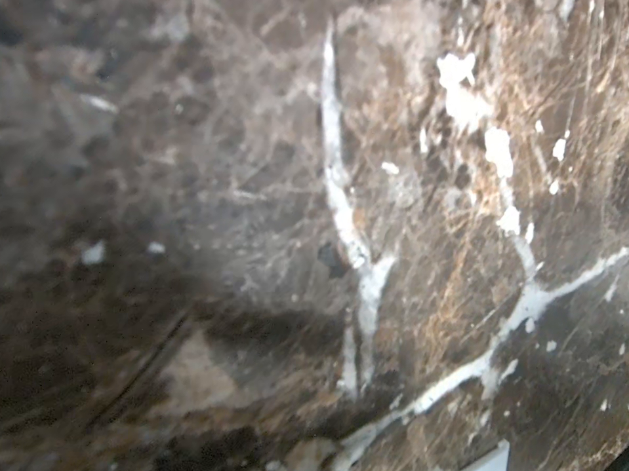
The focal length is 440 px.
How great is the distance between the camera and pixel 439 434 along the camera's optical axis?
0.403 feet

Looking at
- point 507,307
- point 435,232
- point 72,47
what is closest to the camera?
point 72,47

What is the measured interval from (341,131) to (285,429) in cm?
5.9

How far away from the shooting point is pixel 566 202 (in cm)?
13.2

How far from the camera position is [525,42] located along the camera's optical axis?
0.352 feet

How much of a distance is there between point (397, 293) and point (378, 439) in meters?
0.038

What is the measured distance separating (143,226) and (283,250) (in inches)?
0.94

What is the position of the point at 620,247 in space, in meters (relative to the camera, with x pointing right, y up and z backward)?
(0.122, -0.004, -0.158)

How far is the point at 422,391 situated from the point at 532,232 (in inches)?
2.22

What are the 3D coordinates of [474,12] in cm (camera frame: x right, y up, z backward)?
(3.6, 4.6, -9.8)

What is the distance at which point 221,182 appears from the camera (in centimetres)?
7.8

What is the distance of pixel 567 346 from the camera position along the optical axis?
152mm

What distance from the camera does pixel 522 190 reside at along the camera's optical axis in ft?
0.391

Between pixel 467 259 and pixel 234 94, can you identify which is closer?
pixel 234 94

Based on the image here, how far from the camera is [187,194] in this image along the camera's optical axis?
7.6 centimetres

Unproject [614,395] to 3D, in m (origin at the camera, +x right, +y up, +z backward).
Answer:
(0.145, -0.072, -0.188)

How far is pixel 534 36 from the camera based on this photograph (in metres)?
0.109

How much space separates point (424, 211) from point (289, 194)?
0.035 meters

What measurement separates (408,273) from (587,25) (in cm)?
8.6

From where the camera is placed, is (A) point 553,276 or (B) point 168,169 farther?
(A) point 553,276

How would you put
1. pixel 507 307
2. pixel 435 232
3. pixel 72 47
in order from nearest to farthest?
pixel 72 47 → pixel 435 232 → pixel 507 307

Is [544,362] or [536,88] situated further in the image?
[544,362]

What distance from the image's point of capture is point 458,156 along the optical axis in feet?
0.340
